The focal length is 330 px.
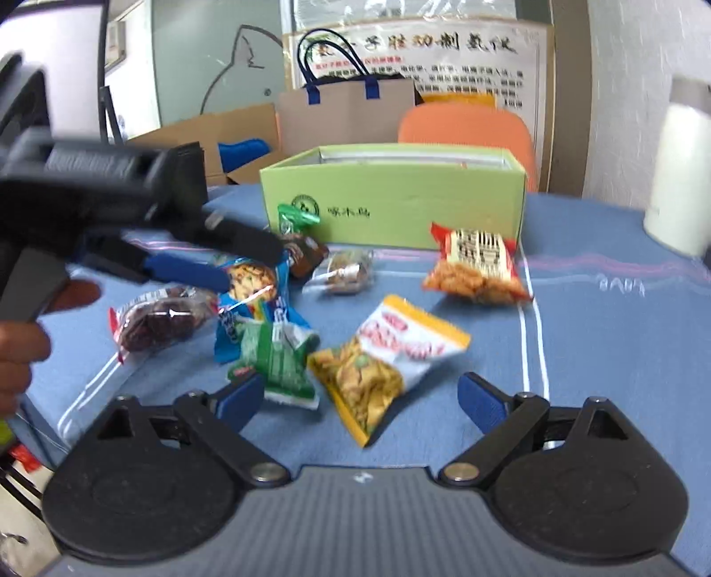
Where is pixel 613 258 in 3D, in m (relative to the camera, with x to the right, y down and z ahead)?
(0.277, -0.047, 0.295)

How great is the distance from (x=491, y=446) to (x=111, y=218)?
6.00 inches

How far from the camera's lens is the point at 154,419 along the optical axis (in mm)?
75

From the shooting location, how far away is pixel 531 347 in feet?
0.659

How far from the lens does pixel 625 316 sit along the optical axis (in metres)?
0.214

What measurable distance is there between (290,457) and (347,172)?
254 millimetres

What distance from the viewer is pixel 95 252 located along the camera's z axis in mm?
150

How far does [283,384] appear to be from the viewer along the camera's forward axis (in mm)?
164

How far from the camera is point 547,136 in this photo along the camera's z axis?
899mm

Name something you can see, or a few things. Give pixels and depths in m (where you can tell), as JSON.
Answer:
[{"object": "yellow bag", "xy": [382, 359], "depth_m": 0.152}, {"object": "orange chair", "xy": [467, 129], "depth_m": 0.710}, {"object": "blue cloth", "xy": [600, 354], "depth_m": 0.185}, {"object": "small green-topped sachet", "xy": [296, 220], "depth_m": 0.336}, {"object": "blue packet", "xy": [254, 302]}, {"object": "small clear packet", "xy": [345, 272]}]

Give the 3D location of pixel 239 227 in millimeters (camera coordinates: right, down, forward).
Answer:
(-59, -34, 144)

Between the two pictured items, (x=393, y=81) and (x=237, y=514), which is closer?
(x=237, y=514)

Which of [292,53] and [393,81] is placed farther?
[292,53]

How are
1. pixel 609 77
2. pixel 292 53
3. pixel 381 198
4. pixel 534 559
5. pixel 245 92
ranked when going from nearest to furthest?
pixel 534 559
pixel 381 198
pixel 609 77
pixel 292 53
pixel 245 92

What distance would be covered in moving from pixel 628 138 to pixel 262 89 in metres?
1.331

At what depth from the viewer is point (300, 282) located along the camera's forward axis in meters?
0.291

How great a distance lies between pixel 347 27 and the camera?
2.879ft

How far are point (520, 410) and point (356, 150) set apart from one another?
434 millimetres
